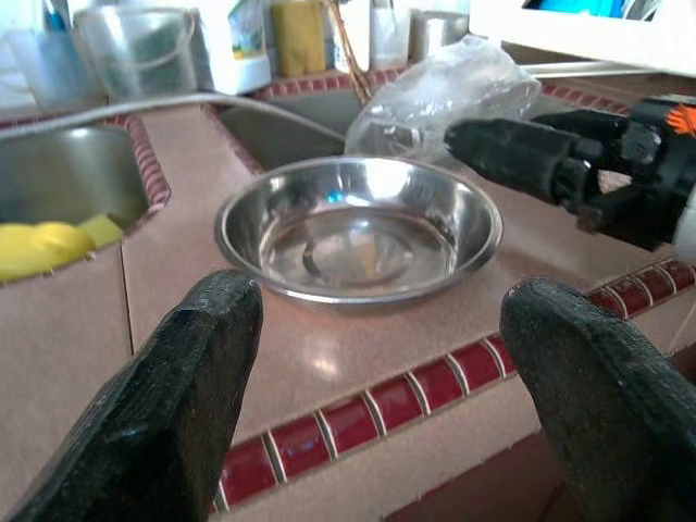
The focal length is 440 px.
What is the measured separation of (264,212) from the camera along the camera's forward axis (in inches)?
9.88

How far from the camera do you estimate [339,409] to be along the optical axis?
0.160 meters

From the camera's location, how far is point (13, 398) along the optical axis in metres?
0.165

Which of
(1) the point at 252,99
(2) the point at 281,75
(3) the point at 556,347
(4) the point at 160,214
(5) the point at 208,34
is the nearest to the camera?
(3) the point at 556,347

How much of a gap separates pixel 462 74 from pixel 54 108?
47.6 cm

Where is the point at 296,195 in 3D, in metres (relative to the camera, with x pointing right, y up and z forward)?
(-0.034, 0.039, 0.269)

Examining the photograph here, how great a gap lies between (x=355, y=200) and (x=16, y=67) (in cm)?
47.5

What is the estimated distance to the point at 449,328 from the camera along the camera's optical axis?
0.629 ft

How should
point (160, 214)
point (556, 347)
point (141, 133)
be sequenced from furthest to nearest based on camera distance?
1. point (141, 133)
2. point (160, 214)
3. point (556, 347)

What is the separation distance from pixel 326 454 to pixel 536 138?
0.149 metres

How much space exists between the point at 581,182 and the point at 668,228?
0.039 m

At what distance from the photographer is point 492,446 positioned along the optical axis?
0.211 m

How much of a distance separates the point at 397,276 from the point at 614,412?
0.532ft

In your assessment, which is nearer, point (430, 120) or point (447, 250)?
point (447, 250)

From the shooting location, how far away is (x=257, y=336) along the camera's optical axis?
0.101 meters

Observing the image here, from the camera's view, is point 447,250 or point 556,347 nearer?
point 556,347

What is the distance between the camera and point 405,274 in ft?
0.743

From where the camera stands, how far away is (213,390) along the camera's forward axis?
7.2cm

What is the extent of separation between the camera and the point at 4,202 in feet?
1.568

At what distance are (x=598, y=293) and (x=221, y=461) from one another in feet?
0.640

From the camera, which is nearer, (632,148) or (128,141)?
(632,148)

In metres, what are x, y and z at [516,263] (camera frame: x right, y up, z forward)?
(0.086, -0.003, 0.231)

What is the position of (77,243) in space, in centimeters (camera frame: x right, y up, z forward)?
(-23.8, 1.3, 37.9)
